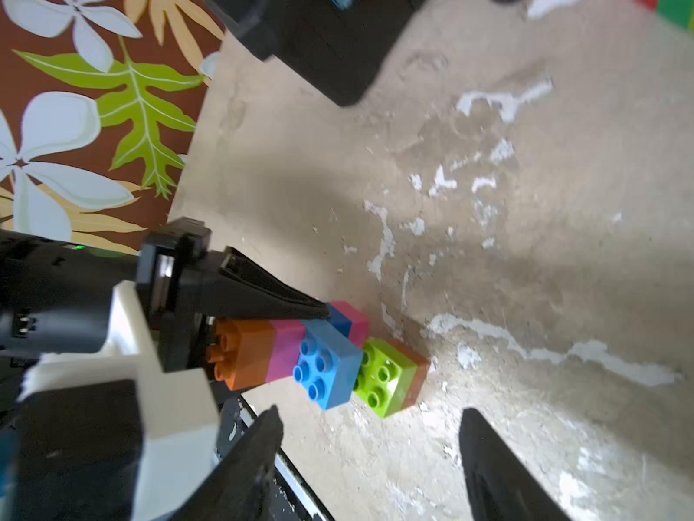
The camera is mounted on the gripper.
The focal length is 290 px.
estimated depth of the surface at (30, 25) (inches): 17.4
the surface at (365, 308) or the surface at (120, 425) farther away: surface at (365, 308)
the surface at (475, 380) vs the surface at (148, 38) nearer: surface at (475, 380)
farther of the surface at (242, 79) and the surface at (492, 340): surface at (242, 79)
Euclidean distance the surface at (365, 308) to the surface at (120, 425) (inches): 6.9
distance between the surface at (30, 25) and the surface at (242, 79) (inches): 11.2
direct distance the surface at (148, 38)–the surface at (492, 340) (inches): 27.0
